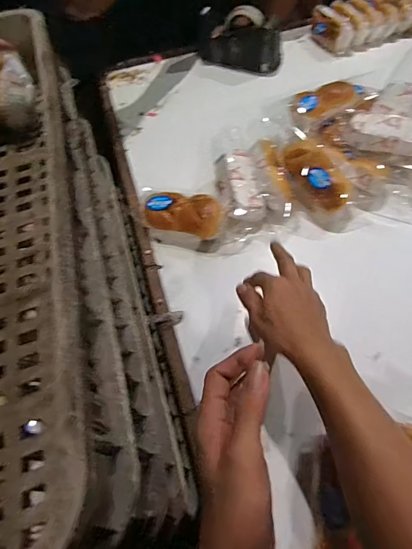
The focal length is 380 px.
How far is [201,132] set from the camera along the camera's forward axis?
0.719m

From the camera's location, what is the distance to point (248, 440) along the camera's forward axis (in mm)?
253

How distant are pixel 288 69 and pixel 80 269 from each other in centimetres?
73.7

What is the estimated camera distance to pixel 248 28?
2.544 feet

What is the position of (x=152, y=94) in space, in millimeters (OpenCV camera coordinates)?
(-123, -426, 845)

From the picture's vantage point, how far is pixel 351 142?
23.29 inches

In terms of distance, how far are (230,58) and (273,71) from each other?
4.23 inches

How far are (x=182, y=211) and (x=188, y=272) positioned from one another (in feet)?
0.316

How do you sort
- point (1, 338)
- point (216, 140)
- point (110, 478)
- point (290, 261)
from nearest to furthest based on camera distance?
point (110, 478) → point (1, 338) → point (290, 261) → point (216, 140)

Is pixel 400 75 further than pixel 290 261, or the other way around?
pixel 400 75

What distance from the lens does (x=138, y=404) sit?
0.387m

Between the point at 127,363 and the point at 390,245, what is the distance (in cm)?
42.7

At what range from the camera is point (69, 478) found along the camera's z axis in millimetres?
206

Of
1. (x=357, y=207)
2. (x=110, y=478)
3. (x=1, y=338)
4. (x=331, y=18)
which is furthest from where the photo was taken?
(x=331, y=18)

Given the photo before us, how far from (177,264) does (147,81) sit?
0.538 metres

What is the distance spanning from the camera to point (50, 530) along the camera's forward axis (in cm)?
19.9

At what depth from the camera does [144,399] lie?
0.396 m

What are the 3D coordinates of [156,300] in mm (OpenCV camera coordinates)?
(-67, 31, 567)

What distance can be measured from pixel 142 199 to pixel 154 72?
43.8 cm

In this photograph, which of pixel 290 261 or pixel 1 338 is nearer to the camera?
pixel 1 338

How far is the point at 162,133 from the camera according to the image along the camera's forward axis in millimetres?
755

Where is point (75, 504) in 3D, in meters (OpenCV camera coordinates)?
(-0.058, 0.103, 0.201)

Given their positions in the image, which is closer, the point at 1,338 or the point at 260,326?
the point at 1,338
